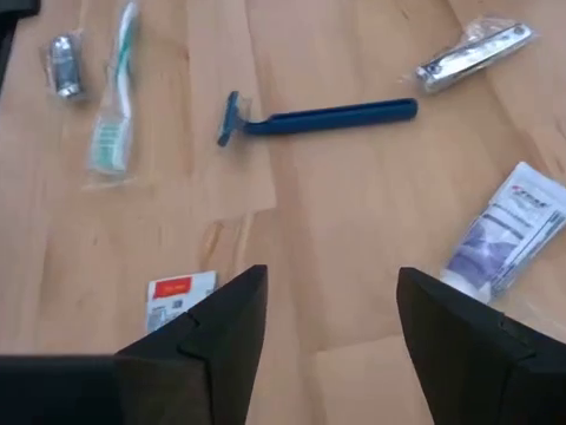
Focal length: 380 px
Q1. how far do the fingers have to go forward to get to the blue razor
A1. 13.3 centimetres

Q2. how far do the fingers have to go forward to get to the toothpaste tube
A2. 6.1 centimetres

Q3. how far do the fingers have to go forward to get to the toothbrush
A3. 17.7 centimetres

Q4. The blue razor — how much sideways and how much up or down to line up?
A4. Left: 0.2 centimetres; up: 3.1 centimetres

